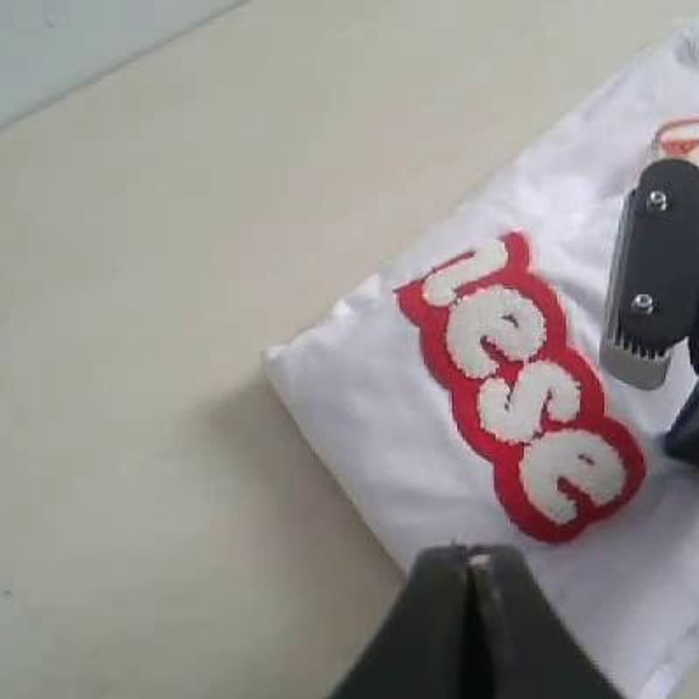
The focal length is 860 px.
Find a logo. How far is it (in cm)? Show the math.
Location: (494, 345)
Edges: (452, 261), (593, 521)
Size in the image = √((593 − 452)² + (521 − 261)²) = 296 px
Real size ≈ 14.1 cm
Distance from the camera = focal length × real size / size in the image = 860 × 14.1 / 296 = 41.0 cm
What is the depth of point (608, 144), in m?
0.473
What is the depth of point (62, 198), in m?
0.453
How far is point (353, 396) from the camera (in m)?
0.392
